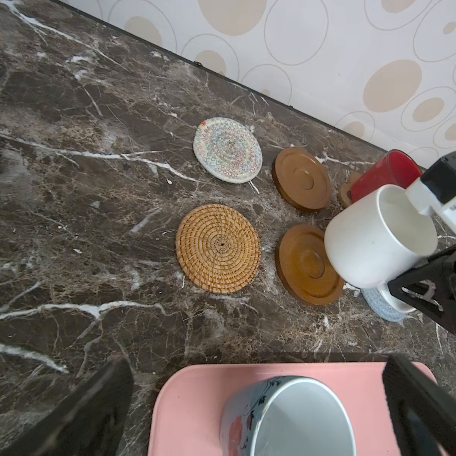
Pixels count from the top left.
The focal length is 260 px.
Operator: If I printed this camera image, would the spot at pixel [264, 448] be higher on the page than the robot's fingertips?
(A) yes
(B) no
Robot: B
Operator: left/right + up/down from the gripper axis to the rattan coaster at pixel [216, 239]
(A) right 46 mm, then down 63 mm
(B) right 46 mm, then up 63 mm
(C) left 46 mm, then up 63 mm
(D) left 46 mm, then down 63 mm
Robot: D
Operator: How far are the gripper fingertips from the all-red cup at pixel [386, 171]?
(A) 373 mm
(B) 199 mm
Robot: A
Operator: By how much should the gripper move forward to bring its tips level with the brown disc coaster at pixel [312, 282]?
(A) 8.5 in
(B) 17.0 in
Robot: A
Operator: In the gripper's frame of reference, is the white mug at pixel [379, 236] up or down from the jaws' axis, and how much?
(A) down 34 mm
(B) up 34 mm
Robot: A
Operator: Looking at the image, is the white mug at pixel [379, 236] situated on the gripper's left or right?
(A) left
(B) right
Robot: B
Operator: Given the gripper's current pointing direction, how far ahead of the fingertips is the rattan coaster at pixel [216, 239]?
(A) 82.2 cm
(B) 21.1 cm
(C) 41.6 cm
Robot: B
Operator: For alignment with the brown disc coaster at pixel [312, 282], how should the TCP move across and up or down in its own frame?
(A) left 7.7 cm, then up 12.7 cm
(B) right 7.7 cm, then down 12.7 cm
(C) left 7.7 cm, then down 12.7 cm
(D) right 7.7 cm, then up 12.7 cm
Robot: B
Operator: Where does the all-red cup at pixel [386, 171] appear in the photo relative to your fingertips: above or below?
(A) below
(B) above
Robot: B
